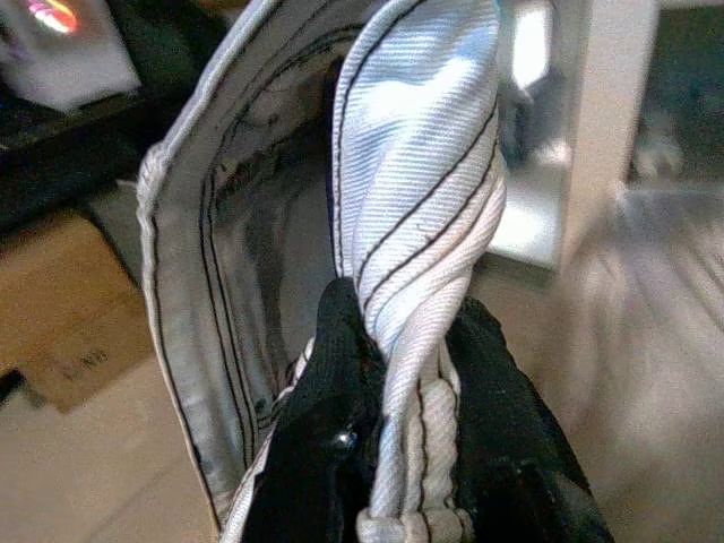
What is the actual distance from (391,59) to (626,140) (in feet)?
1.82

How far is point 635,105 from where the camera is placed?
47.9 cm

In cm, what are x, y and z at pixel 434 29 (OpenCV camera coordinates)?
(1.0, -3.4, 6.5)

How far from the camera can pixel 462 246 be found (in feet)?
0.23

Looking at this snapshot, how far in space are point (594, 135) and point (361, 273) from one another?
1.828ft

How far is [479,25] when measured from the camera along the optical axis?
0.07m

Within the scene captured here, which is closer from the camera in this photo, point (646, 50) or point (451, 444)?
point (451, 444)

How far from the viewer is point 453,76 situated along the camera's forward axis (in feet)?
0.22

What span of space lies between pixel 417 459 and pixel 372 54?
59 millimetres

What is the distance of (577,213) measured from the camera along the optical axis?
0.61m

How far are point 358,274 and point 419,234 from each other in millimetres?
12

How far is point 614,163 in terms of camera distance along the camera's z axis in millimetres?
545

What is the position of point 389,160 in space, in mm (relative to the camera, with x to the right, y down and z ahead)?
(4, -16, 70)

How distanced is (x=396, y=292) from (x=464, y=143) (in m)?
0.03

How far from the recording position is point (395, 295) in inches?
2.74

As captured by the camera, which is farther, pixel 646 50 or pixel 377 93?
pixel 646 50

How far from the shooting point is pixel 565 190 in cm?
59.3

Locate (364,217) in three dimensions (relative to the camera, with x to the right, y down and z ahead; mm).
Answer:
(0, -7, 71)

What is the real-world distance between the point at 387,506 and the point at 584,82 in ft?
1.80

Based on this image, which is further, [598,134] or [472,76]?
[598,134]

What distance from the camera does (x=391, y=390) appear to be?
6.2cm
